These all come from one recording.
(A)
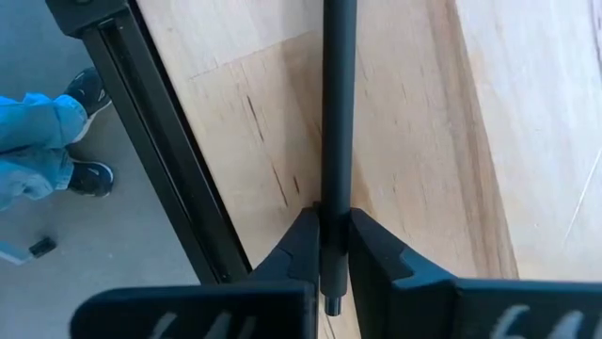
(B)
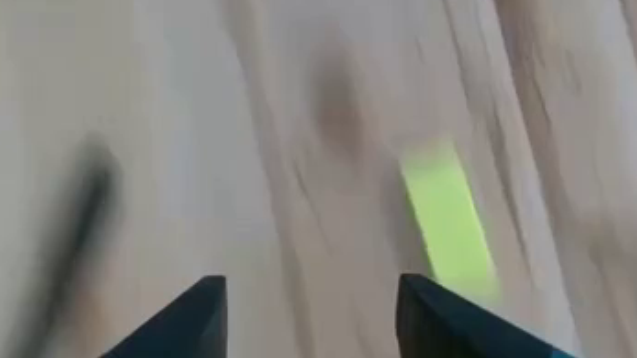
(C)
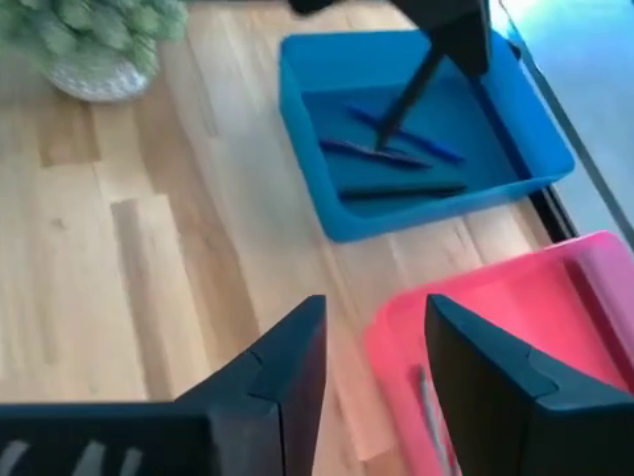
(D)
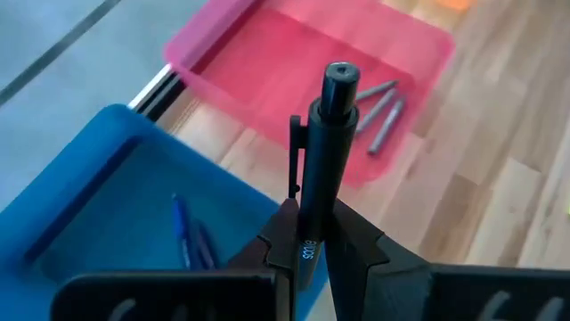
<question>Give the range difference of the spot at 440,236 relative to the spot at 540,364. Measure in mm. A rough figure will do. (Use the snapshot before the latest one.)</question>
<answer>That's about 341 millimeters.</answer>
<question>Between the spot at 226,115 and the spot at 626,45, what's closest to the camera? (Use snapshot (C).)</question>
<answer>The spot at 226,115 is in front.</answer>
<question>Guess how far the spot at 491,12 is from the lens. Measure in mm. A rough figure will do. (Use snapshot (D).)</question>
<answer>397 millimeters from the camera.</answer>
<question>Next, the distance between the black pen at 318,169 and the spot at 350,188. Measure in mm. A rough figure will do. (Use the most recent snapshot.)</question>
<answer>Best guess: 246 millimeters.</answer>
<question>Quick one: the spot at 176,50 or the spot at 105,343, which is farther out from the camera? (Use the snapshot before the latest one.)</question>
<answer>It would be the spot at 176,50.</answer>
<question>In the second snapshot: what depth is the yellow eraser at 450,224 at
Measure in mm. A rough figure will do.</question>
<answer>Roughly 207 millimeters from the viewpoint.</answer>
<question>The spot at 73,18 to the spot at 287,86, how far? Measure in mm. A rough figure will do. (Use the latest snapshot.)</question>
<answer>roughly 1531 millimeters</answer>
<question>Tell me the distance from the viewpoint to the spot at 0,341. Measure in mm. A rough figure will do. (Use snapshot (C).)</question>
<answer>Roughly 292 millimeters from the viewpoint.</answer>
